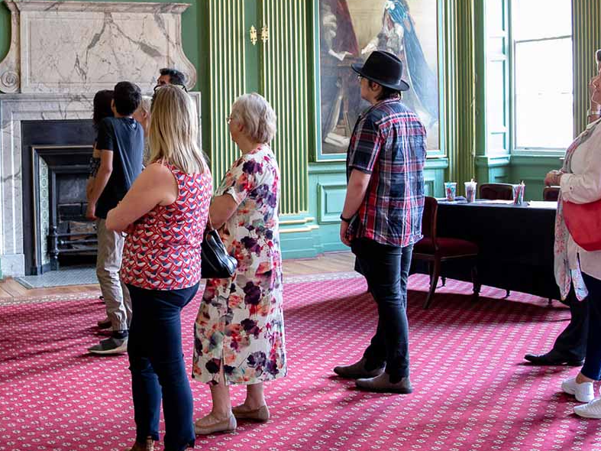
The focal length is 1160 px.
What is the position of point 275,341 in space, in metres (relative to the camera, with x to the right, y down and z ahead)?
(-0.09, 0.41, 4.14)

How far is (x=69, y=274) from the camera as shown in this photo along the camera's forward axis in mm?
8846

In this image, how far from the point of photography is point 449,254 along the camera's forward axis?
7166 mm

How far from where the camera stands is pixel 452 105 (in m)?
10.9

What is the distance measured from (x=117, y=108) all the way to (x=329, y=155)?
486 centimetres

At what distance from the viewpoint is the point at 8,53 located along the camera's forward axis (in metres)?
8.75

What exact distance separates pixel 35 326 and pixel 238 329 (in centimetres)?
273

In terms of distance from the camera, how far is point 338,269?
364 inches

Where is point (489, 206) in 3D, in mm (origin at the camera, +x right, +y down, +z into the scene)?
(1135, -118, 7199)

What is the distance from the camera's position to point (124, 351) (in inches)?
226

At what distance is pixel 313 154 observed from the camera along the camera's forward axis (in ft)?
33.7

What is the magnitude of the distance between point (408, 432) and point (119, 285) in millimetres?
2155

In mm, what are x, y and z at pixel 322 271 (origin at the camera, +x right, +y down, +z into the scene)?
(167, 360, 9072)

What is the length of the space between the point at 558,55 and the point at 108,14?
3.86m

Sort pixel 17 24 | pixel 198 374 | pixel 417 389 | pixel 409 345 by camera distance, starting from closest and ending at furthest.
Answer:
pixel 198 374 < pixel 417 389 < pixel 409 345 < pixel 17 24

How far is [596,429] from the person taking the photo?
4335 millimetres

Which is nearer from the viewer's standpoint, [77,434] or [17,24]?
[77,434]

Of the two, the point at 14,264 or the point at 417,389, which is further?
the point at 14,264

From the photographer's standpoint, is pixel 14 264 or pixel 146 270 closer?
pixel 146 270

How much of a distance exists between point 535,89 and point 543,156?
62 cm

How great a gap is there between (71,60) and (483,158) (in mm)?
3916

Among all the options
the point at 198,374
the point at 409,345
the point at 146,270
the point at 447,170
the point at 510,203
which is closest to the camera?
the point at 146,270

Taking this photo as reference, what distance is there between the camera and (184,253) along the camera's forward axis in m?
3.42
